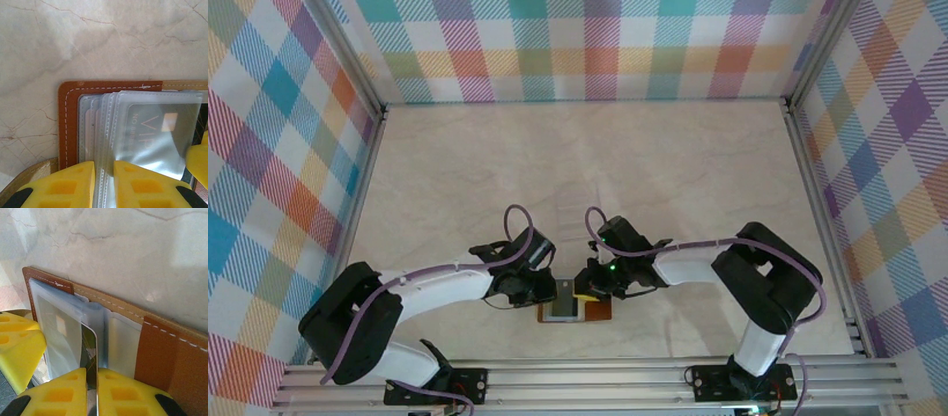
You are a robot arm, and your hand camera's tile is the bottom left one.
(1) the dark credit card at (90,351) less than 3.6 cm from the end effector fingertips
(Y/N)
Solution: Y
